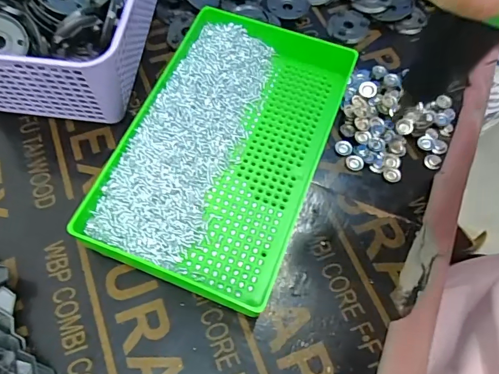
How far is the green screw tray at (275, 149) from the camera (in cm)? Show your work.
Endpoints: (265, 23), (162, 280)
Physical size ~ 23.1 cm
Size in pixels = sqrt((265 - 162)**2 + (280 - 23)**2) = 277 px
Focal length ~ 400 px
Distance from the camera = focal length * physical size / size in pixels = 400 * 23.1 / 277 = 33.4 cm
